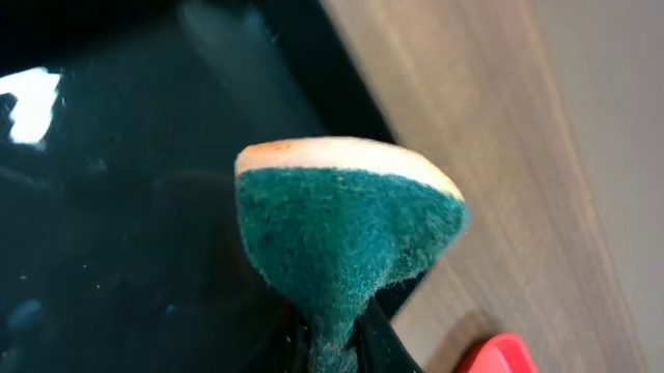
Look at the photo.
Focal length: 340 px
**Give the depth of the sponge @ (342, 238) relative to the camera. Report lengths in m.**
0.074 m

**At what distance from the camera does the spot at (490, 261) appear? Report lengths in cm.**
28.8 cm

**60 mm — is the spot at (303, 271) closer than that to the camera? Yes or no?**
no

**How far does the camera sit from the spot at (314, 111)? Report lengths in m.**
0.189 m

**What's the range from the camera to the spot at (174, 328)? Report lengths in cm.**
15.0 cm

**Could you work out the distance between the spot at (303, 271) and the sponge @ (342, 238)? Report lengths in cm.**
1.2 cm

